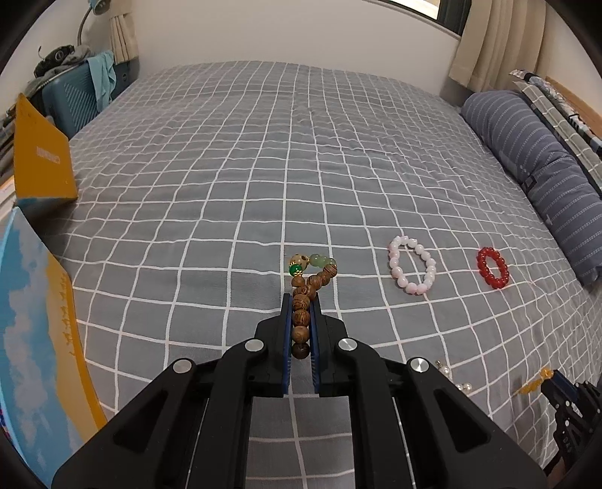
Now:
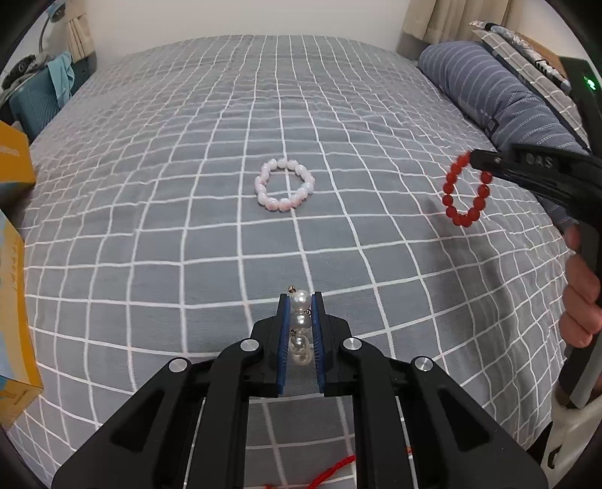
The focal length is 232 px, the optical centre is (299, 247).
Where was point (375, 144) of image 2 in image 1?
[457, 216]
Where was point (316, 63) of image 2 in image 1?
[378, 108]
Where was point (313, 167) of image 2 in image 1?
[425, 245]
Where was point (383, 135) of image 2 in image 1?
[459, 204]
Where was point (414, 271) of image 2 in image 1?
[499, 340]
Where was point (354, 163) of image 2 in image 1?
[451, 240]
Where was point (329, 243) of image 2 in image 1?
[454, 324]
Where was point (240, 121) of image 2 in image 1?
[343, 179]
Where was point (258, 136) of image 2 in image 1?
[368, 202]
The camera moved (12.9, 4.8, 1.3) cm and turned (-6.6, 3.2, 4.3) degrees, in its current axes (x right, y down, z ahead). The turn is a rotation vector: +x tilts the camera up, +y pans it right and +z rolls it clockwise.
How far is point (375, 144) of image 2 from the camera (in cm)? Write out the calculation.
Same point in image 1: (457, 216)
Lens distortion: too large to triangulate
Estimated depth ≈ 31.7 cm
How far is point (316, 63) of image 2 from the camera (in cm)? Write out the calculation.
Same point in image 1: (378, 108)
Lens distortion: too large to triangulate
Estimated depth ≈ 55.4 cm
